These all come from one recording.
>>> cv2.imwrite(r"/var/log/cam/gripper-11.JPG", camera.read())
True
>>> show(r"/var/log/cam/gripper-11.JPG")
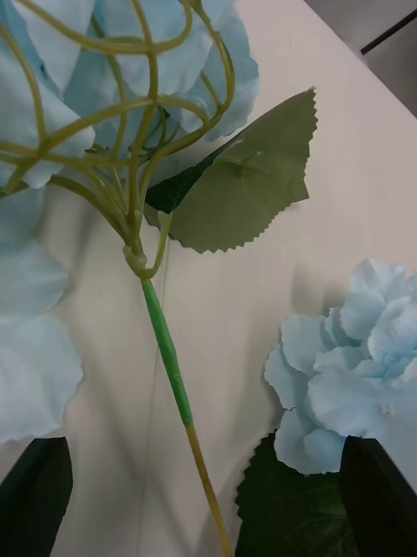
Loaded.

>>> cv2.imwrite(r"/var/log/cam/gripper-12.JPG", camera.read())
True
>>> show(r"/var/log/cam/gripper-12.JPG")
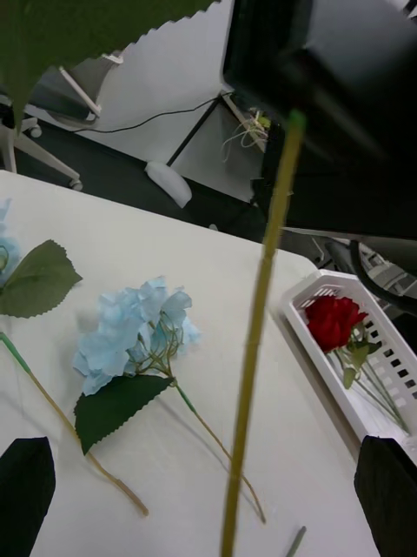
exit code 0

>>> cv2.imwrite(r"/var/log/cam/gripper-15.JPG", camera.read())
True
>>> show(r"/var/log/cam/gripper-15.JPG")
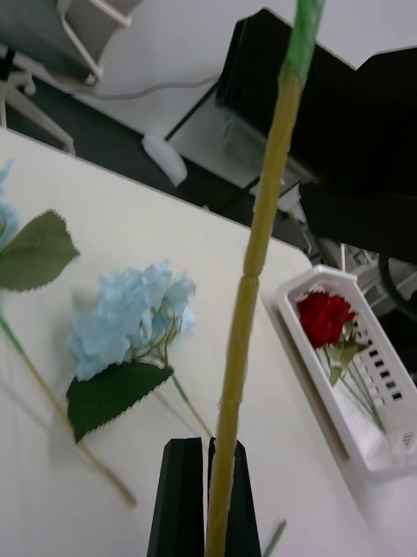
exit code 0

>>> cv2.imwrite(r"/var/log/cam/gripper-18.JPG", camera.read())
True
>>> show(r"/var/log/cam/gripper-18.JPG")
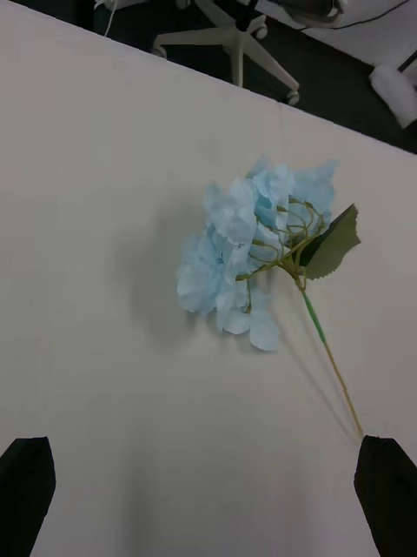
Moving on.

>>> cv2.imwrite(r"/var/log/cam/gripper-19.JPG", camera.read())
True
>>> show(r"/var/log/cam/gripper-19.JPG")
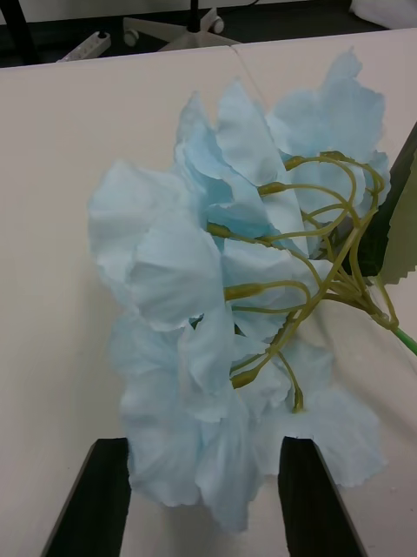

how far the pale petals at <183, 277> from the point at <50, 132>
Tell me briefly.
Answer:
Best guess: 18.6 centimeters.
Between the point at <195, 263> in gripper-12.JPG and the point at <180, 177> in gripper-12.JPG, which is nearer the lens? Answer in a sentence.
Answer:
The point at <195, 263> in gripper-12.JPG is nearer.
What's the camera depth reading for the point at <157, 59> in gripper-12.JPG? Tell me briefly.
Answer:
Approximately 178.4 centimeters.
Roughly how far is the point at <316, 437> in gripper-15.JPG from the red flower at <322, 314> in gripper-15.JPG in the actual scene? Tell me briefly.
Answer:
Roughly 21.4 centimeters.
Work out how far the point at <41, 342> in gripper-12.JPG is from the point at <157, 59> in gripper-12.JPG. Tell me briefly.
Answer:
Best guess: 190.2 centimeters.
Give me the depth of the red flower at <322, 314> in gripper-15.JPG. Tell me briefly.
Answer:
Depth: 63.8 centimeters.
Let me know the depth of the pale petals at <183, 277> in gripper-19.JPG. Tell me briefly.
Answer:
Estimated at 7.9 centimeters.
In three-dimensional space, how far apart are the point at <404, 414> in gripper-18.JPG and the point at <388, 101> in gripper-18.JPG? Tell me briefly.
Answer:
Looks like 210.0 centimeters.
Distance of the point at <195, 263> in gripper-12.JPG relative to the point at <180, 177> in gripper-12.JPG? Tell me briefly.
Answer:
Around 187.5 centimeters.
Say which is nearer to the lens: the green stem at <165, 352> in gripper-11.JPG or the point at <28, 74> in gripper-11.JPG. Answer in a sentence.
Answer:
The nearer one is the point at <28, 74> in gripper-11.JPG.
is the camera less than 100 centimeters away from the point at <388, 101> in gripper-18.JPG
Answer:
no
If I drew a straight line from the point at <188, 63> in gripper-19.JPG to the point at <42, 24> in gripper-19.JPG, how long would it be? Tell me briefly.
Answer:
Roughly 161.2 centimeters.
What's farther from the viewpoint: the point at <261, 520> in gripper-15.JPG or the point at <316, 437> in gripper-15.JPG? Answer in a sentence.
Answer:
The point at <316, 437> in gripper-15.JPG is further.
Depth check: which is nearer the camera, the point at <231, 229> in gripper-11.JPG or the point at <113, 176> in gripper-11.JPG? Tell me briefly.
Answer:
Closer: the point at <113, 176> in gripper-11.JPG
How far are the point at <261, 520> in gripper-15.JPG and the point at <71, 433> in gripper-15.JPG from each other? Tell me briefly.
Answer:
Somewhere around 24.4 centimeters.
